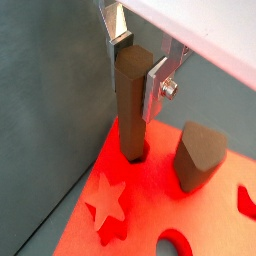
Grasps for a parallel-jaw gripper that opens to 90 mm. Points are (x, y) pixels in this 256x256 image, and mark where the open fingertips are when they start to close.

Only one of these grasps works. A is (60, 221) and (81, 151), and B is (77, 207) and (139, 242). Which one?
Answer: B

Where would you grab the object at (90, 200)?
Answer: [[83, 235], [138, 196]]

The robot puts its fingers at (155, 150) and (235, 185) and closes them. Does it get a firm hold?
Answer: Yes

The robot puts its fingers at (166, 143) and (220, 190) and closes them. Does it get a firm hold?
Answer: Yes

